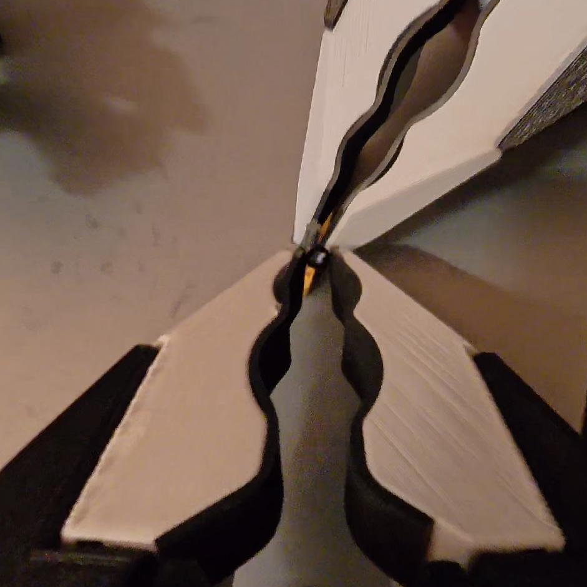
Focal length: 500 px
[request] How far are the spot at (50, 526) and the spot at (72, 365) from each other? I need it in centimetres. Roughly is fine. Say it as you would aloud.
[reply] Eleven centimetres
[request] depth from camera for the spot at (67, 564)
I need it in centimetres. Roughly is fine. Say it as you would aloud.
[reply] Six centimetres
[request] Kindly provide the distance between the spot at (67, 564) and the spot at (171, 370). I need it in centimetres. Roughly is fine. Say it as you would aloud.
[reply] Four centimetres
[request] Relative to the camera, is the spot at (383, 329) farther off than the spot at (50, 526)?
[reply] Yes
